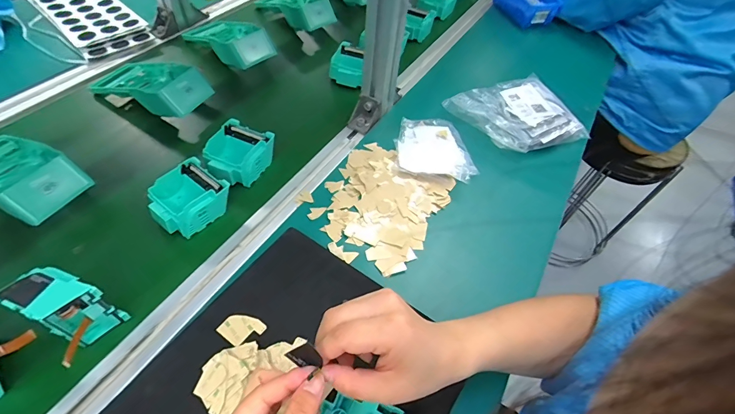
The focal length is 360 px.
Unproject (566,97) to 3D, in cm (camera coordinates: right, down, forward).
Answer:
(49.3, -27.0, 89.8)

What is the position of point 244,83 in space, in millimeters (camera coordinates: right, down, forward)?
(-214, -216, 633)

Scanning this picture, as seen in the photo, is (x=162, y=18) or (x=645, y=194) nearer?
(x=162, y=18)

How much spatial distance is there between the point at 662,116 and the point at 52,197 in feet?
3.542

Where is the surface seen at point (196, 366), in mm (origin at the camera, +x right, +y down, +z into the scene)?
(-157, 147, 334)

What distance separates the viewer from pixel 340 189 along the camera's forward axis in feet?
1.608

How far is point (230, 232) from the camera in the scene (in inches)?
17.56

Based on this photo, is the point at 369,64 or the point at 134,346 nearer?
the point at 134,346

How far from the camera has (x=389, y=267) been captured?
0.427m

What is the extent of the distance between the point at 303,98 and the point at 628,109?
2.335 ft

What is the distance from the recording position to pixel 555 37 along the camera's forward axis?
0.783 metres

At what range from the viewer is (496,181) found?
506 millimetres

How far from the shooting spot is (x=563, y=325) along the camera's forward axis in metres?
0.328

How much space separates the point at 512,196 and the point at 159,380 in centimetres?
45.8

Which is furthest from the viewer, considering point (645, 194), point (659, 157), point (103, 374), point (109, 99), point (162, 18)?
point (645, 194)

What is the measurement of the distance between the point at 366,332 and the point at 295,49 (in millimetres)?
653

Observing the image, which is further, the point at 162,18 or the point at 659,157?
the point at 659,157

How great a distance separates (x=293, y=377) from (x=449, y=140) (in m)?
0.419

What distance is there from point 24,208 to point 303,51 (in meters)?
0.521

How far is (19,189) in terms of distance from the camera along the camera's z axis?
39.8cm

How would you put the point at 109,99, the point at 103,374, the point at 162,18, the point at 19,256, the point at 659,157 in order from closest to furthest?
the point at 103,374
the point at 19,256
the point at 109,99
the point at 162,18
the point at 659,157

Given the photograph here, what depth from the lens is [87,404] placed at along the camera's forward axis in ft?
1.032

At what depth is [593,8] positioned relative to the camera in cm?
74.1
